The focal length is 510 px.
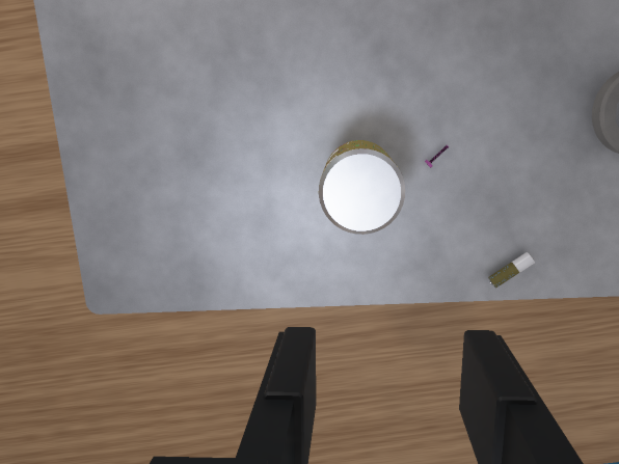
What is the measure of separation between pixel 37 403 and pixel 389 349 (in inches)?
16.65

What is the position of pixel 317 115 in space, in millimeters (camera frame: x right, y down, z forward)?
(8, -120, 518)

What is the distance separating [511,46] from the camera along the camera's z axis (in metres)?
0.486

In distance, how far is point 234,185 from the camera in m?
0.543

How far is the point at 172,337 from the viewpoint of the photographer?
59.4 centimetres

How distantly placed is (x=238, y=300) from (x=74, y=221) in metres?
0.196

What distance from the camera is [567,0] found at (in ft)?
1.549

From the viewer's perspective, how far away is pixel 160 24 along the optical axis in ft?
1.669

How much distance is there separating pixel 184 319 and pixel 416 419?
0.977ft

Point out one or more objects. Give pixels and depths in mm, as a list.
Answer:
- bolt [434, 158]: 513 mm
- can [361, 188]: 423 mm
- battery [511, 270]: 529 mm

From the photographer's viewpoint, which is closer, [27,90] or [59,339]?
[27,90]

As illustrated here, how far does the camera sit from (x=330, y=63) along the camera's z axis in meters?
0.505

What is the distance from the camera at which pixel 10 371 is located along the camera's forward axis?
24.39 inches

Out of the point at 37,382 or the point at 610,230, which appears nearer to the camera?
the point at 610,230

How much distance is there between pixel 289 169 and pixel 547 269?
0.303m

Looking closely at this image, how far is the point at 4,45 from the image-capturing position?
0.527 m

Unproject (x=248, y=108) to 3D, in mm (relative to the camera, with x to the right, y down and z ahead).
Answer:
(-62, -127, 522)
